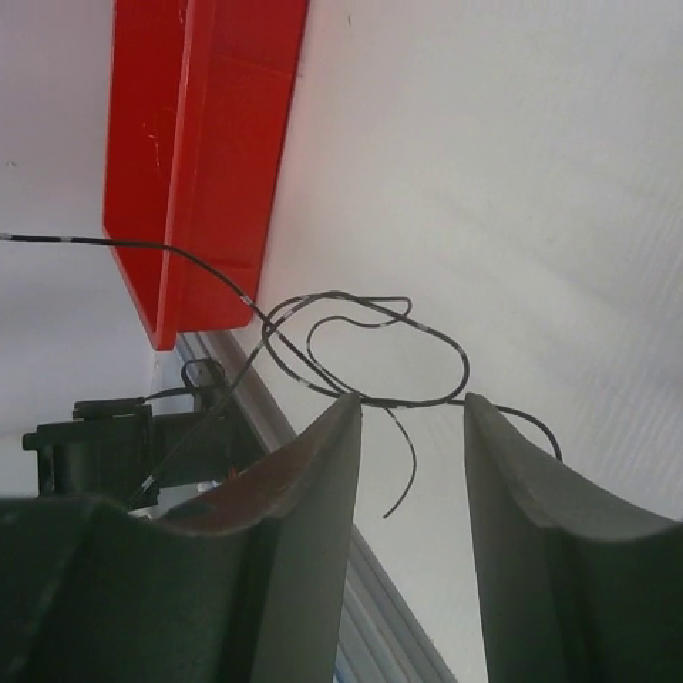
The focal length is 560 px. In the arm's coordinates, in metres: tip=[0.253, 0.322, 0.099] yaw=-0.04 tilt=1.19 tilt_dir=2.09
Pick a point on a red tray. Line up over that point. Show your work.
Red tray: pixel (202, 67)
Where the gripper would land: (602, 399)
Error right in the image ~ -0.233 m
Error up in the image ~ 0.199 m
Image right, in the arm's axes = (cos(yaw), sin(yaw)) = (cos(-0.04), sin(-0.04)) = (0.999, -0.040)
Image up, in the arm's axes = (-sin(yaw), cos(yaw)) = (0.040, 0.999)
Move = error right * image right + error up * image up = -0.233 * (0.999, -0.040) + 0.199 * (0.040, 0.999) = (-0.225, 0.208) m
New position = tip + move = (0.253, 0.322) + (-0.225, 0.208) = (0.028, 0.530) m
Distance to move = sqrt((-0.225)**2 + 0.208**2) = 0.306 m
Lined up to begin with (within 0.02 m)? 0.306 >= 0.02, so no
